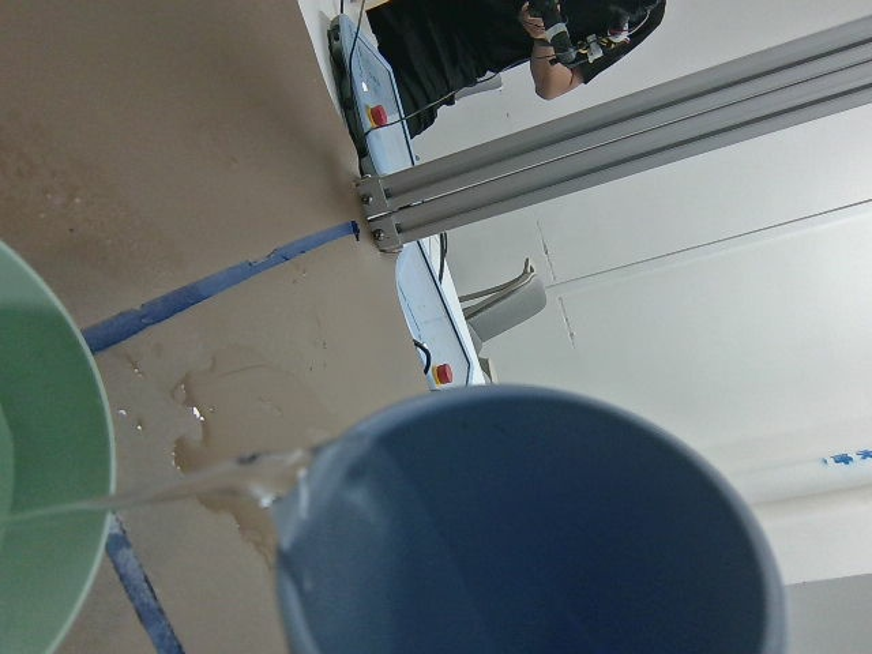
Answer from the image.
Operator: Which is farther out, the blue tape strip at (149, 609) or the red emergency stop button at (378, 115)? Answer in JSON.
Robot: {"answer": "red emergency stop button"}
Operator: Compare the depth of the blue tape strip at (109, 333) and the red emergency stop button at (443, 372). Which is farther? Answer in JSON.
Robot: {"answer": "red emergency stop button"}
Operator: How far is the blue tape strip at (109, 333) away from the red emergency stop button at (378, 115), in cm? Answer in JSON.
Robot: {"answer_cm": 73.7}
